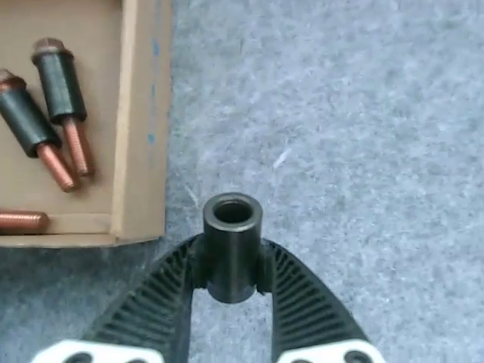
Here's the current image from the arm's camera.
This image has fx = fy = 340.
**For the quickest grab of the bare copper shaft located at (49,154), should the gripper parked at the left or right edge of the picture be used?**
left

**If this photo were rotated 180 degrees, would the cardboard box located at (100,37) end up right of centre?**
yes

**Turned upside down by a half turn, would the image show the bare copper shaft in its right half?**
yes

